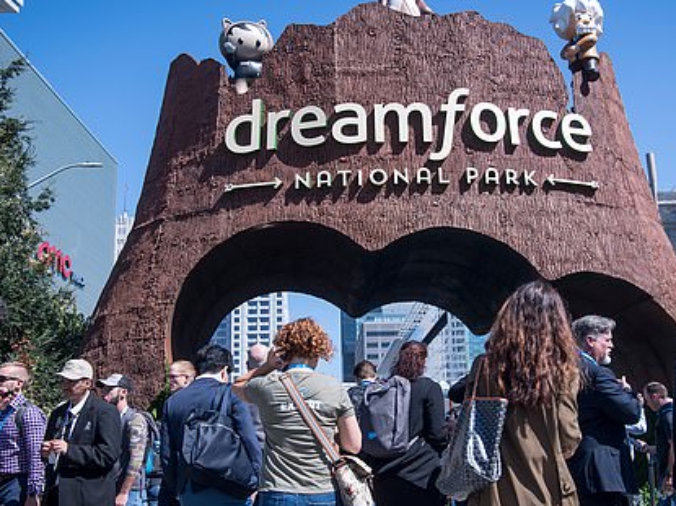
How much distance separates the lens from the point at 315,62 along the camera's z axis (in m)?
13.5

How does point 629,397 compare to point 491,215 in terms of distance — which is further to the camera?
point 491,215

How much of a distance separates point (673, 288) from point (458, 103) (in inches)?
177

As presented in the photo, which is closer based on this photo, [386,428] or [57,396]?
[386,428]

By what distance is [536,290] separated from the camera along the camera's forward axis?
363 centimetres

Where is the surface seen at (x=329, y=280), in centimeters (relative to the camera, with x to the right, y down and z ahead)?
(-14, 50, 1566)

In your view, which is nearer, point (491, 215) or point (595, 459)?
point (595, 459)

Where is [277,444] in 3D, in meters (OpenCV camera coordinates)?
(-0.30, 0.95, 4.28)

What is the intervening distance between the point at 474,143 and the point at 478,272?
2635 millimetres

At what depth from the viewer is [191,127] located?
13803mm

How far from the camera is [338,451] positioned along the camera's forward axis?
13.9 ft

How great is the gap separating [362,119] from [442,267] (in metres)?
3.42

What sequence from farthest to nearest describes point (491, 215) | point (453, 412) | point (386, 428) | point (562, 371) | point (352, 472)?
point (491, 215) → point (453, 412) → point (386, 428) → point (352, 472) → point (562, 371)

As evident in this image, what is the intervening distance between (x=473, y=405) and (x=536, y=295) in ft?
1.79

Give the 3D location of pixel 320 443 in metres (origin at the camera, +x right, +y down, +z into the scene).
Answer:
(-0.09, 0.93, 4.22)

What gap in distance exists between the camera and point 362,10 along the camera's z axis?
45.5 ft

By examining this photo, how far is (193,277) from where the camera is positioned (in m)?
13.1

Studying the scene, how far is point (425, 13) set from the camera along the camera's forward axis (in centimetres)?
1471

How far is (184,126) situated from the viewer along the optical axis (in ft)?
45.7

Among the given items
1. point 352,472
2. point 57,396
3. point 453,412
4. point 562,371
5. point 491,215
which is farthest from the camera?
point 57,396

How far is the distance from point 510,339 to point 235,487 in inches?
72.7

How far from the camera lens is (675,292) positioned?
528 inches

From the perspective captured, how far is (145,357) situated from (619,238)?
7367 millimetres
